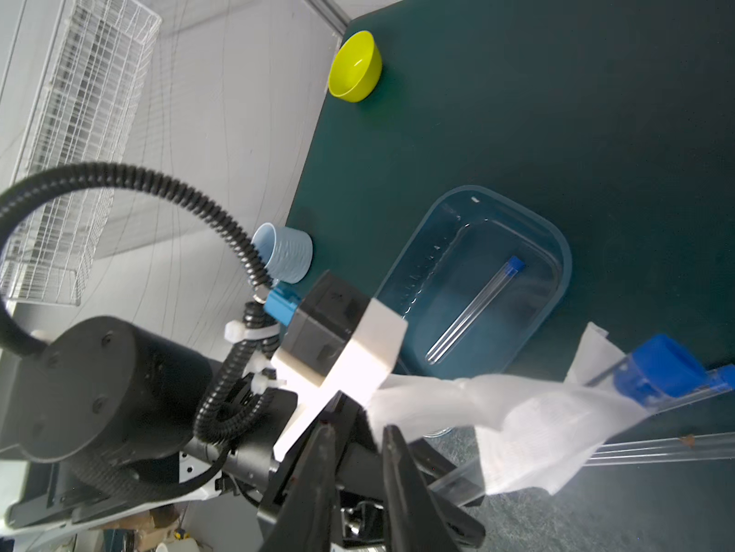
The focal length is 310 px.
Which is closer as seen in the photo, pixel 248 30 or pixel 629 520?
pixel 629 520

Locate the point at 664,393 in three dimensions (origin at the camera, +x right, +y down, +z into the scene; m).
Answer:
(0.088, 0.032, 0.097)

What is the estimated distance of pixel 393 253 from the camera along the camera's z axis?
478 millimetres

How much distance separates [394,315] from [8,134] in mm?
589

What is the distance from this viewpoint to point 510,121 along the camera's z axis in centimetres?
40.3

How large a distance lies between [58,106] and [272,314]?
0.529m

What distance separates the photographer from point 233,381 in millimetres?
148

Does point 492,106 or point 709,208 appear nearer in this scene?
point 709,208

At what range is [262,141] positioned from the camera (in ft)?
2.080

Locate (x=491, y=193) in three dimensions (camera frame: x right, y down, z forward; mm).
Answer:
(128, -80, 329)

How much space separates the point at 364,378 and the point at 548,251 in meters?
0.296

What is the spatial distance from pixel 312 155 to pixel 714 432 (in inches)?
26.59

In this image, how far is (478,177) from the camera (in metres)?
0.415

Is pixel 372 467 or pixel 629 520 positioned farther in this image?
pixel 629 520

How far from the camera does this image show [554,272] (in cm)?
33.5

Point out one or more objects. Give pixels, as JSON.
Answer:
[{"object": "test tube", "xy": [665, 367]}]

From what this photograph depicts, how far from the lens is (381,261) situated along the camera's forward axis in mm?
492

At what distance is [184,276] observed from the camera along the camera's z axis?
60.7 centimetres
